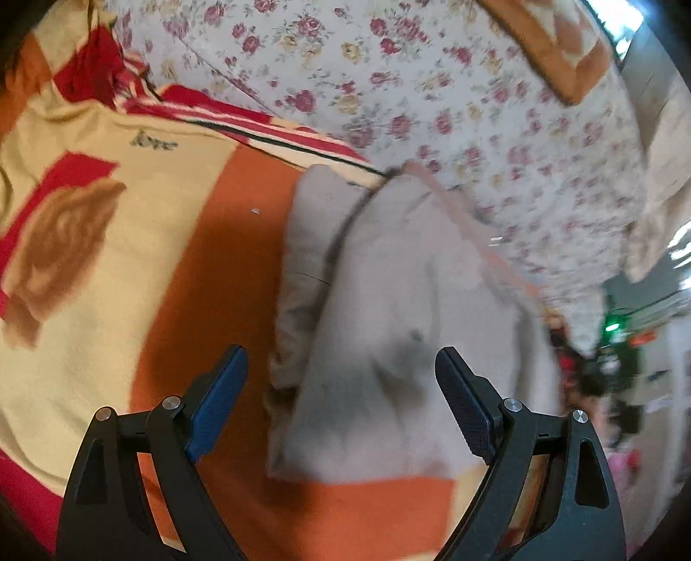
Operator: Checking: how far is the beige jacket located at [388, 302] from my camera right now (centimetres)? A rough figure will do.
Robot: 15
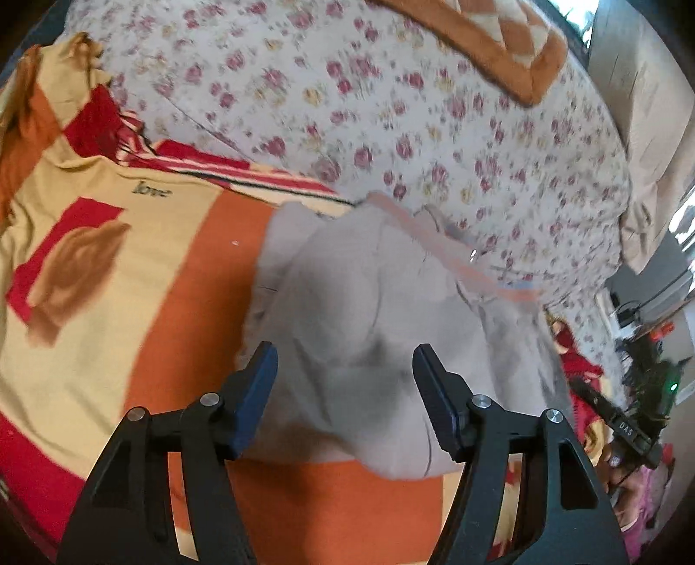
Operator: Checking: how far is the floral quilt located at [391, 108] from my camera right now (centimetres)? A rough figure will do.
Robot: 30
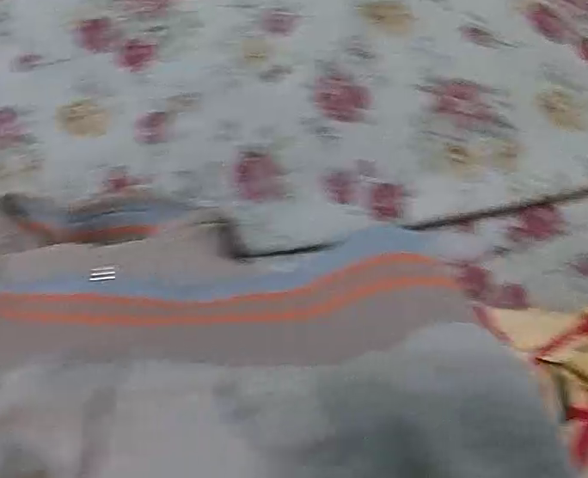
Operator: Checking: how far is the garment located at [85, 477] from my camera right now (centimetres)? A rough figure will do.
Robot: 14
